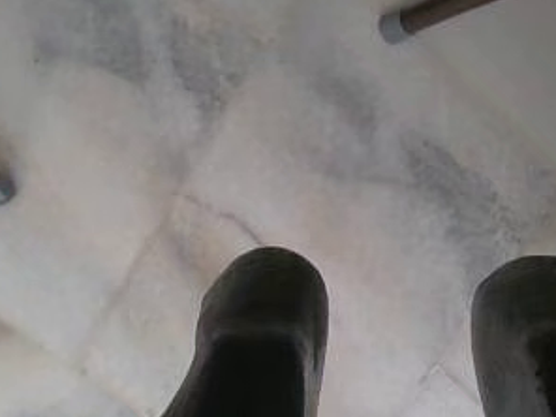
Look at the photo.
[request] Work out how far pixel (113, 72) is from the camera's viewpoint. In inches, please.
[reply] 27.1 inches
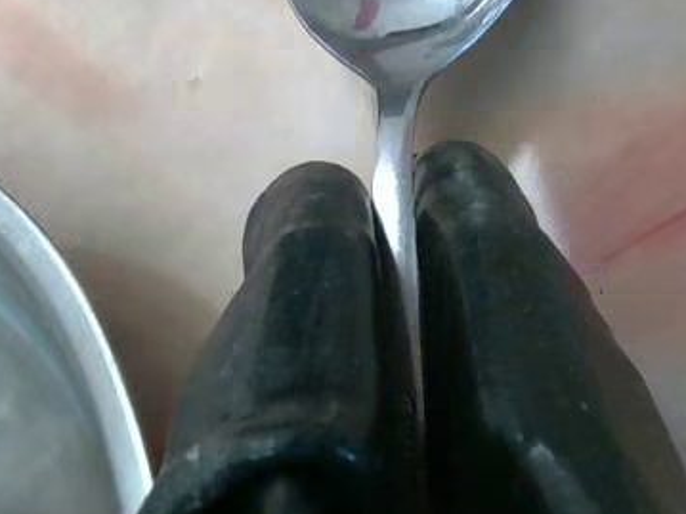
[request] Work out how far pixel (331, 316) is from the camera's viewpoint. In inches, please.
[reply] 2.5 inches
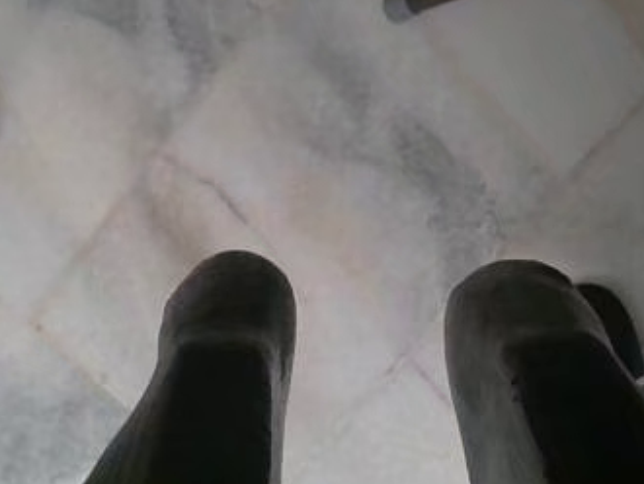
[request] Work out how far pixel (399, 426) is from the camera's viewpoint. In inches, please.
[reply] 24.8 inches
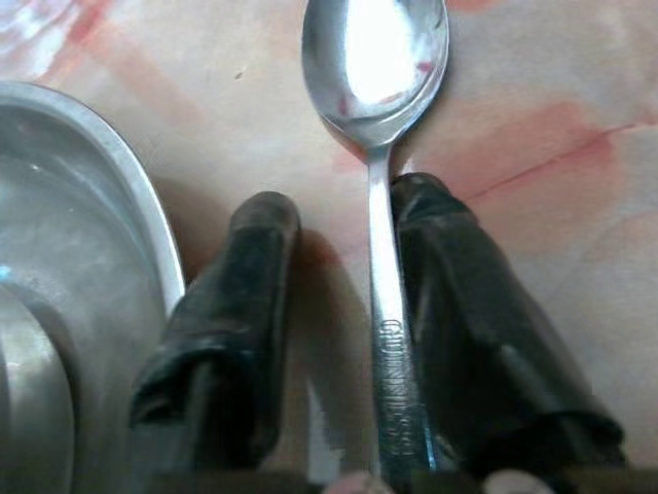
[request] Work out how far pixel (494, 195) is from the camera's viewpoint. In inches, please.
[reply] 3.8 inches
